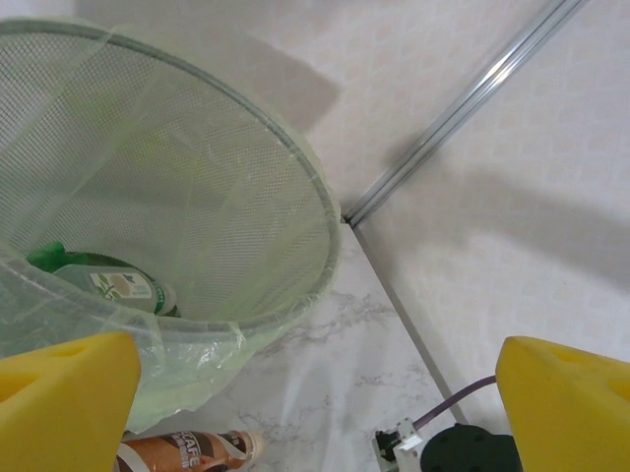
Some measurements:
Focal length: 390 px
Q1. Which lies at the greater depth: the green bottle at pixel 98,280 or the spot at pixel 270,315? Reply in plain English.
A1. Farther: the green bottle at pixel 98,280

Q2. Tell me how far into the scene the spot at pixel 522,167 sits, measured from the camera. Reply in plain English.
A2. Around 0.683 metres.

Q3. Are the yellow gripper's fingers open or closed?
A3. Open

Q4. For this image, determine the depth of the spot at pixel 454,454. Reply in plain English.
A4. I'd say 0.267 metres.

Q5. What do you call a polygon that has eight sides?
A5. A polygon with eight sides is called an octagon.

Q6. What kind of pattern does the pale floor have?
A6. Grey marble-like veining

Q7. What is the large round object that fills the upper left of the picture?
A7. It is a mesh waste bin lined with a thin, pale green plastic bag.

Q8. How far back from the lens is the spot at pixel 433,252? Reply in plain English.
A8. It's roughly 0.806 metres from the lens.

